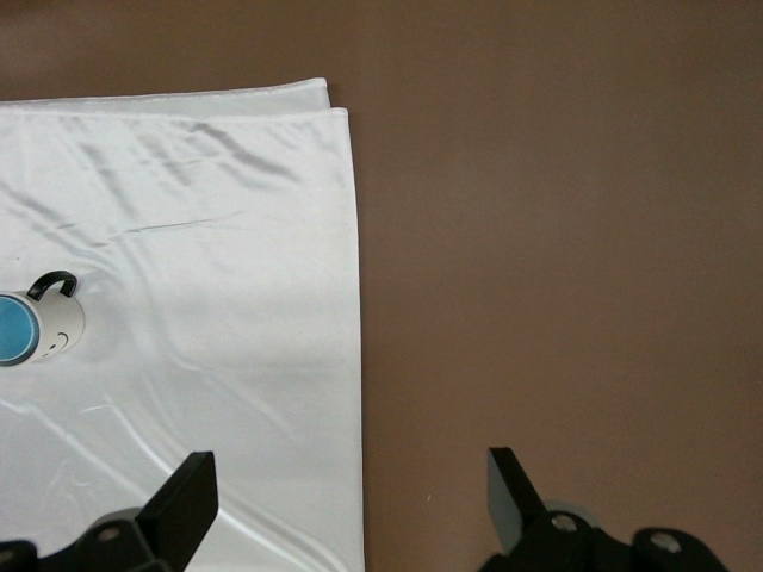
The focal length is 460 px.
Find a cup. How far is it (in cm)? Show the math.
Location: (11, 331)
Edge pixels: (30, 288), (46, 355)
Span in the image = √((46 - 30)² + (355 - 288)²) = 69 px
True span ≈ 8.6 cm
Depth = focal length × true span / span in the image = 460 × 8.6 / 69 = 57.3 cm
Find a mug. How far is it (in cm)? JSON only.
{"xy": [57, 324], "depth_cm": 58.1}
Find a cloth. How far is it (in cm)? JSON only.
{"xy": [215, 240], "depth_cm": 61.2}
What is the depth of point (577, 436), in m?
0.631
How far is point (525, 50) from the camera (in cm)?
58.5
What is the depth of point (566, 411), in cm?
62.8
